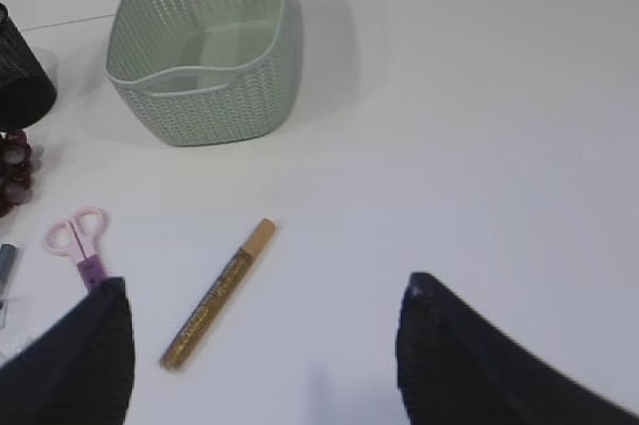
- Fingers up or down in cam image for the gold glue pen: down
- the gold glue pen forward offset from the gripper tips along the approach axis: 234 mm
- the gold glue pen sideways distance from gripper: left: 26 mm
